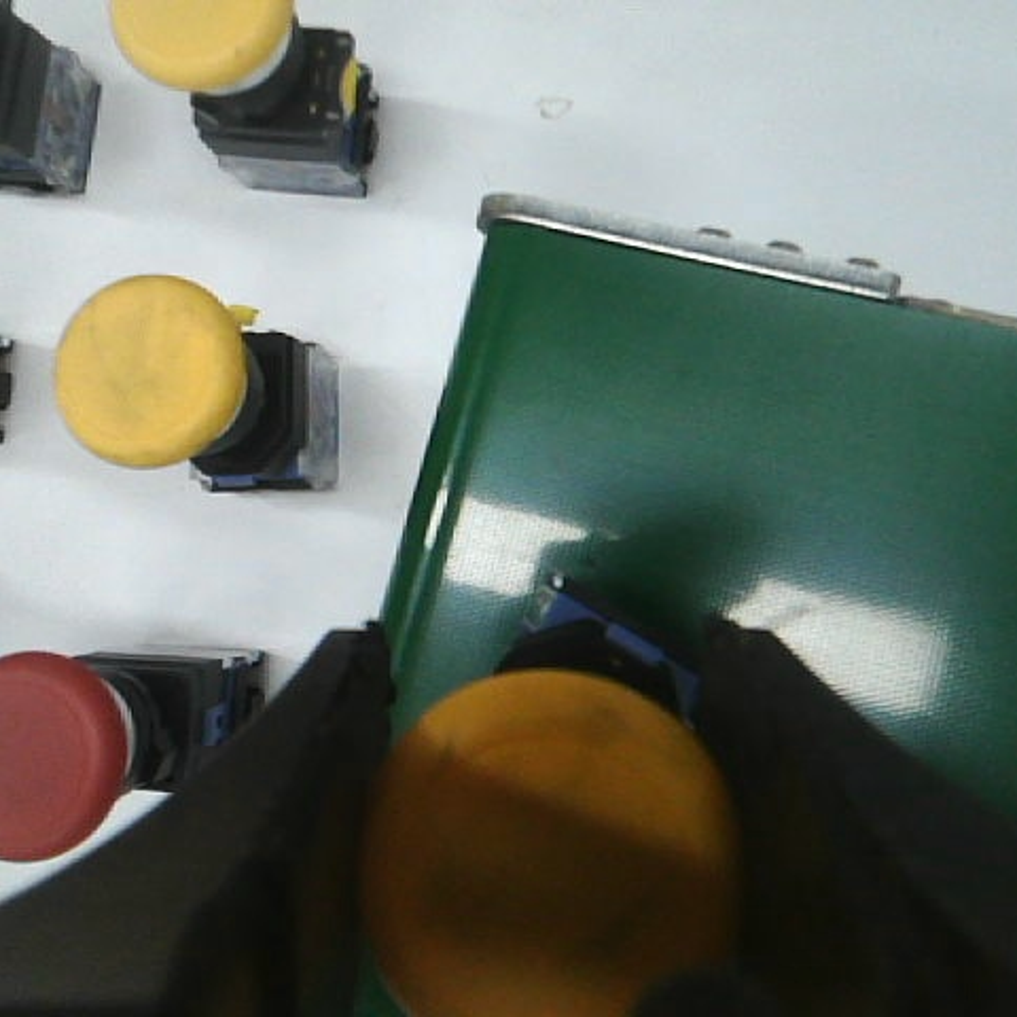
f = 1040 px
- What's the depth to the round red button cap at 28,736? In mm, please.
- About 192 mm.
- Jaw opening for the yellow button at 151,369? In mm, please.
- About 37 mm across.
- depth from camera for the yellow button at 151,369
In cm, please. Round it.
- I'd estimate 20 cm.
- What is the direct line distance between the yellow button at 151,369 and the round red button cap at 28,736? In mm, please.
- I'd say 71 mm.
